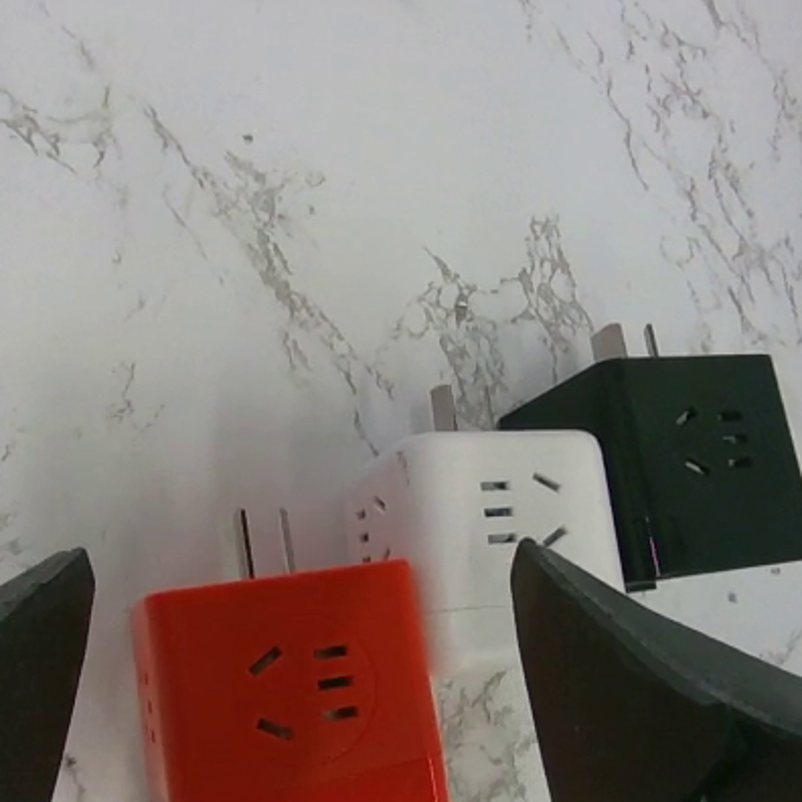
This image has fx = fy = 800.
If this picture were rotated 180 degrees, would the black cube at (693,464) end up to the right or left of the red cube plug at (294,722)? Left
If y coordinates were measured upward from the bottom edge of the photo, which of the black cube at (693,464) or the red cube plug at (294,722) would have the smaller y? The red cube plug
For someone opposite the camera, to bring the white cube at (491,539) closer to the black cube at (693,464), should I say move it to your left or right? Left
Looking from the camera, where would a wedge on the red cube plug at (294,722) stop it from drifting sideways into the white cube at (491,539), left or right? Right
